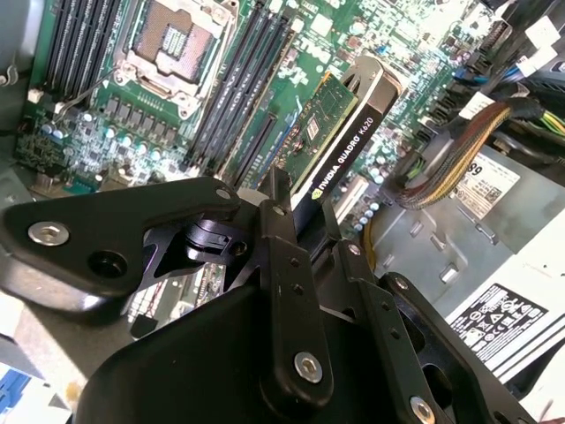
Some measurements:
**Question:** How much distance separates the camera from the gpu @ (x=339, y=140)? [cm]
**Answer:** About 12.5 centimeters.

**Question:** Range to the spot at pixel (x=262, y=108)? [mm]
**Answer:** About 299 millimeters.

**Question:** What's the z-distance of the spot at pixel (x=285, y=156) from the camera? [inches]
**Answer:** About 6.2 inches.

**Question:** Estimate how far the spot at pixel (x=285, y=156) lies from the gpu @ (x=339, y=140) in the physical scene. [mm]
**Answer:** About 38 millimeters.

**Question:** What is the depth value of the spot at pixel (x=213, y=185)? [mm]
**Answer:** About 112 millimeters.

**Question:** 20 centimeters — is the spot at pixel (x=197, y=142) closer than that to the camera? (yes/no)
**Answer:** No.

